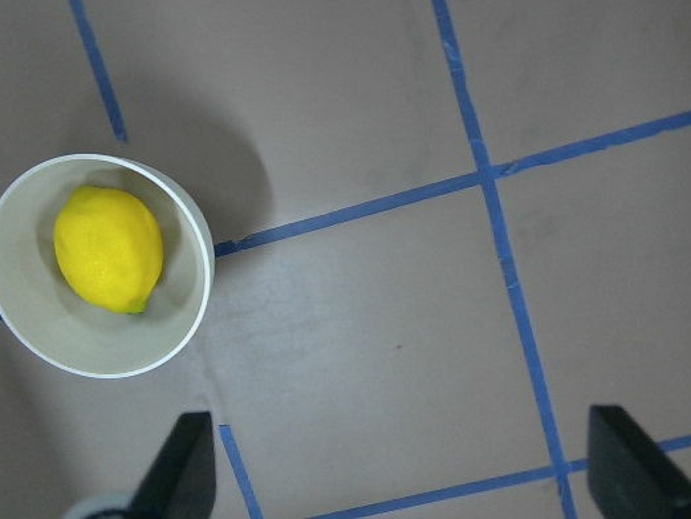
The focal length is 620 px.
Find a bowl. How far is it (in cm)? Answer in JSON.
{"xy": [88, 340], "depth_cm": 43.3}
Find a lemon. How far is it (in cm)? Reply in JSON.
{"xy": [108, 243], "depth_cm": 40.3}
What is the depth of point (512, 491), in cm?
48.3
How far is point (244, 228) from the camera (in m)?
0.458
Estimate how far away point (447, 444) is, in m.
0.480
